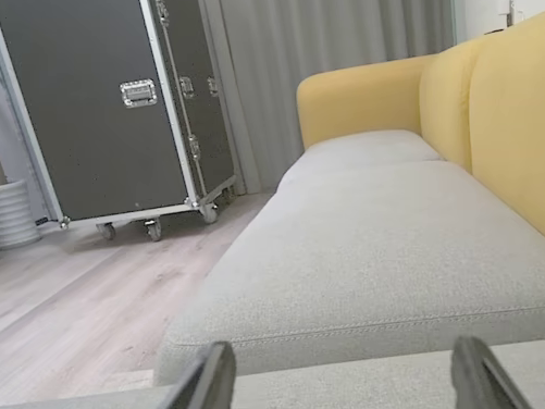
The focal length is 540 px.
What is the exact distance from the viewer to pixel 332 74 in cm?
287.0

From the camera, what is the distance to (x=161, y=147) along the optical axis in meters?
2.712

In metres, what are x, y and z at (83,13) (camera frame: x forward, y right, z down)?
(2.645, -0.813, -0.812)

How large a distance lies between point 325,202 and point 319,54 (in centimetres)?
265.5

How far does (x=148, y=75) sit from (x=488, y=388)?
2703mm

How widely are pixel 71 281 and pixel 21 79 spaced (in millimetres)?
1006

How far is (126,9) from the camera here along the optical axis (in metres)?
2.613

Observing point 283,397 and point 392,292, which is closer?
point 283,397

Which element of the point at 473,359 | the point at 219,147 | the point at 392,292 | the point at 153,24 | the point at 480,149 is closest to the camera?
the point at 473,359

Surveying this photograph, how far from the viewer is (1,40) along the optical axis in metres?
2.717

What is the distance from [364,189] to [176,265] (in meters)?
1.271

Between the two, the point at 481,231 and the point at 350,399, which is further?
the point at 481,231

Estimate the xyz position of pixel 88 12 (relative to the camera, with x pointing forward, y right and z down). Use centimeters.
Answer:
(263.8, -78.8, -81.5)

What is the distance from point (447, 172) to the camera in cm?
132.9

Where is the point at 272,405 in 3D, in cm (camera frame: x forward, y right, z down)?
(37.1, -0.1, 14.4)

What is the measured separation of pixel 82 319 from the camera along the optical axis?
6.002ft

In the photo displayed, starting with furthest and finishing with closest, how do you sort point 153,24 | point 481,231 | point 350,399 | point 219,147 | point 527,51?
point 219,147 → point 153,24 → point 527,51 → point 481,231 → point 350,399

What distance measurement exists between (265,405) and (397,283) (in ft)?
1.022

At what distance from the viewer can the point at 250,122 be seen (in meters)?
3.765

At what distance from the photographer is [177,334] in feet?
2.163

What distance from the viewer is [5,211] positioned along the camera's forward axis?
3263 mm

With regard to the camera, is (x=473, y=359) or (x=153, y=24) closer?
(x=473, y=359)

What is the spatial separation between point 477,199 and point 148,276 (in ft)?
4.998
